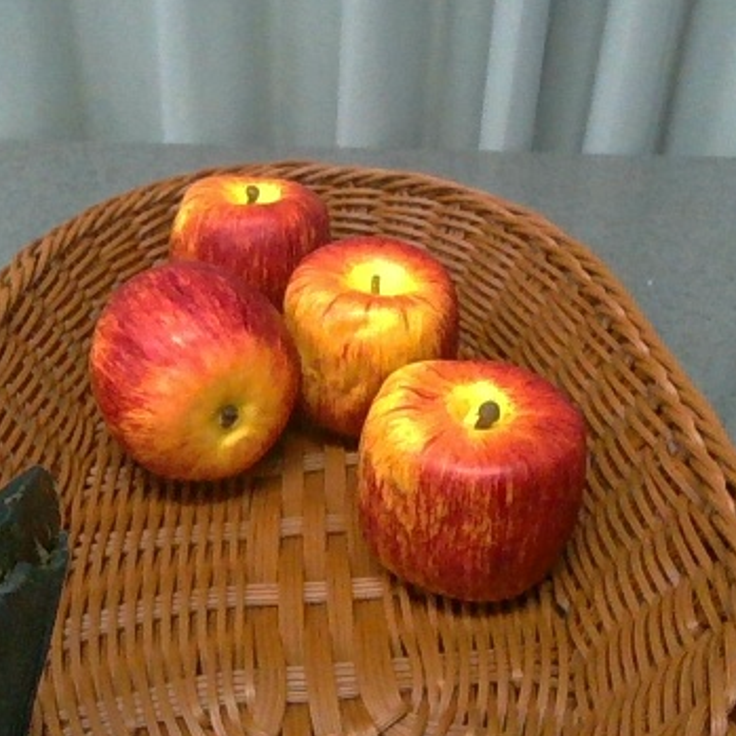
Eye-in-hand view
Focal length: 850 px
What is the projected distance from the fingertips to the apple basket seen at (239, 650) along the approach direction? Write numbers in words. three inches
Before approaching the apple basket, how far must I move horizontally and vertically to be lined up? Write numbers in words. left by one inch and down by six inches
